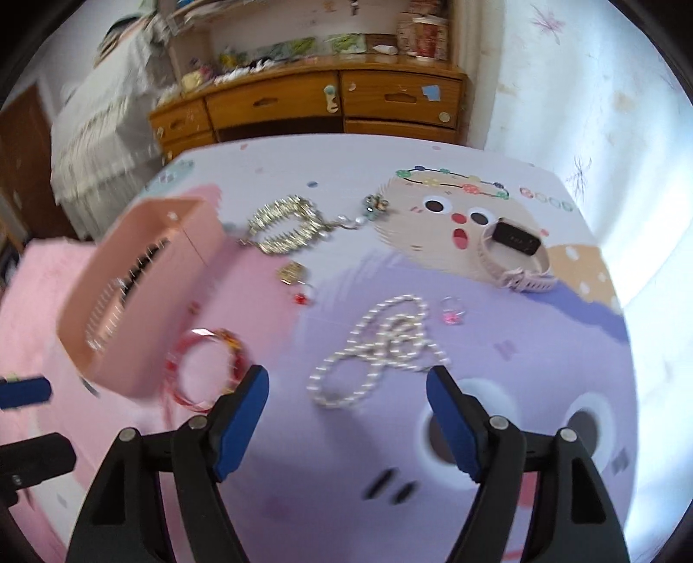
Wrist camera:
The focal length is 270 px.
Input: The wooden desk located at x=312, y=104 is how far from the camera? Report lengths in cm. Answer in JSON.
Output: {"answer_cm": 62.8}
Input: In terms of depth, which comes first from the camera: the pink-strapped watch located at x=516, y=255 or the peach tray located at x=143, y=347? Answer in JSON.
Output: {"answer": "peach tray"}
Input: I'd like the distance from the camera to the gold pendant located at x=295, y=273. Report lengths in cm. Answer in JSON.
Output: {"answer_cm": 19.3}
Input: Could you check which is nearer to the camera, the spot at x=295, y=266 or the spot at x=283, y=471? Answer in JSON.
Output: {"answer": "spot at x=283, y=471"}
